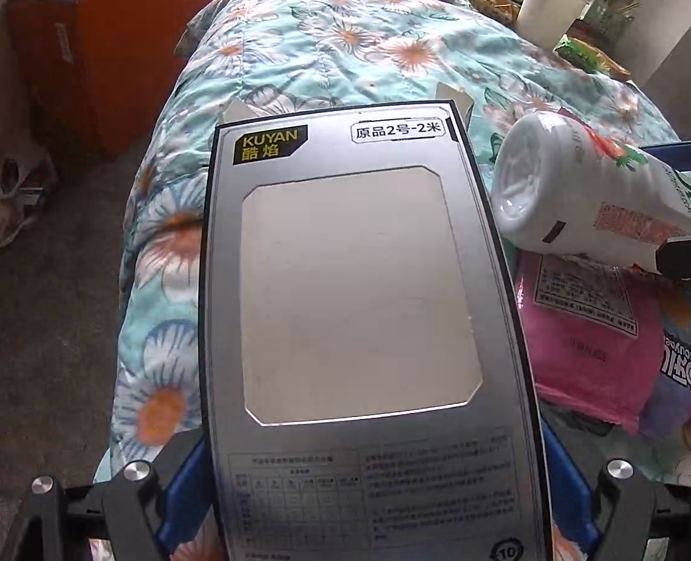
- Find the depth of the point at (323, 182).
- 102 mm
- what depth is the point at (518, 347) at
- 84 mm
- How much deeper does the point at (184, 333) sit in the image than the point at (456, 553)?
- 60 mm
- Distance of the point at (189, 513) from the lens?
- 70 mm
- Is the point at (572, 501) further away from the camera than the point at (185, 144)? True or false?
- false
